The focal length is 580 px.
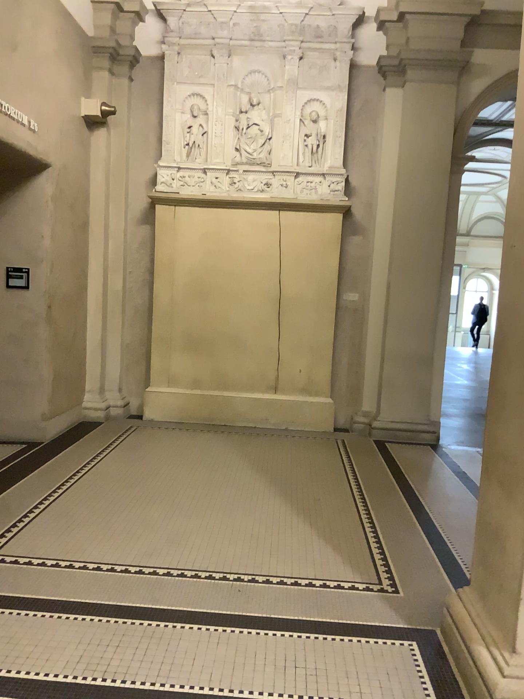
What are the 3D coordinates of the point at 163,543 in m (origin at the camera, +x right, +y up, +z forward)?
(-0.60, -1.25, 3.61)

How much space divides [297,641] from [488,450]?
124 cm

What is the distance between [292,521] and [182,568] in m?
0.99

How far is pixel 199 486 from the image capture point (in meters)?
4.64

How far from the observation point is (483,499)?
2627mm

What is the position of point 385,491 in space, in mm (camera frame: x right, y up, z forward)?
(1002, -1210, 4707)

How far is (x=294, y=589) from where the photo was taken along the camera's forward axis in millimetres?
3150

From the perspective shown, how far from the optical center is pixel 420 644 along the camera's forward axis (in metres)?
2.70

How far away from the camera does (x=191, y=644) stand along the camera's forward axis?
2.61 meters

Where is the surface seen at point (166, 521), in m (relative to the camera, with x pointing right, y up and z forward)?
(-0.64, -1.21, 3.93)

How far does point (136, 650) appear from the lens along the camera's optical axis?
2547mm

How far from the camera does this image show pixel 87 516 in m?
3.93

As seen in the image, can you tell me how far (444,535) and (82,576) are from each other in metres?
2.40

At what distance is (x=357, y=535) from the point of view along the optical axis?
3.89 meters

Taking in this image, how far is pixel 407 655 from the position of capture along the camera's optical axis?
262 cm
